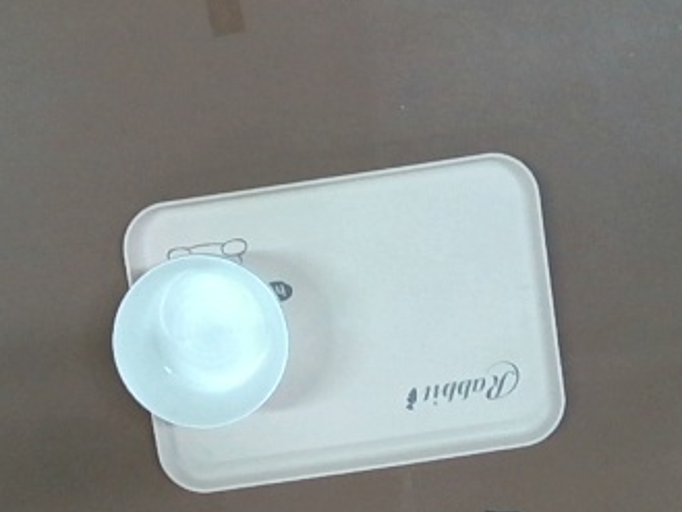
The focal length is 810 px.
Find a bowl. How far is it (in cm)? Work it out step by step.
Pixel: (200, 345)
Edges: (112, 342), (289, 342)
Apparent size = 289 − 112 = 177 px
Real size ≈ 12.0 cm
Depth = focal length × real size / apparent size = 810 × 12.0 / 177 = 54.9 cm
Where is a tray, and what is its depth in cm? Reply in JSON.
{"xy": [417, 303], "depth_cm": 59.7}
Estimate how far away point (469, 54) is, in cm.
58.3
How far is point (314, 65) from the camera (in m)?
0.58
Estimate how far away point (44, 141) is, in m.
0.59
